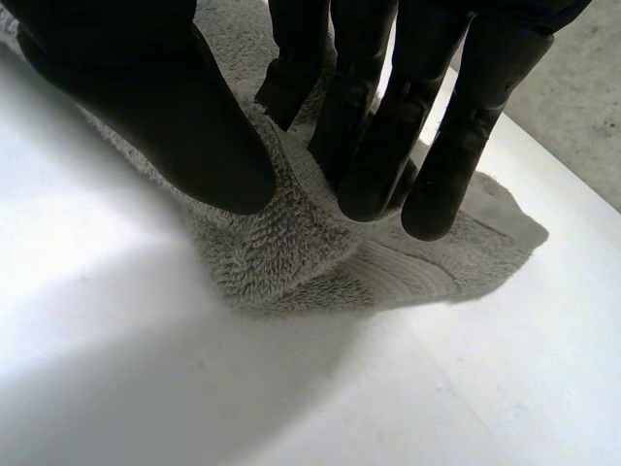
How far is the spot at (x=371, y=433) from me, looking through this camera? Around 14.5 cm.
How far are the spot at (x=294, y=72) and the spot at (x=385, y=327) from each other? Roughly 12.2 cm in a straight line.
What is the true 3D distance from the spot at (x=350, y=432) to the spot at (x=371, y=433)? About 0.9 cm, straight-line.
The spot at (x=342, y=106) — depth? About 13.6 cm from the camera.
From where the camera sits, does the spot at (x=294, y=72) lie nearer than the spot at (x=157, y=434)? No
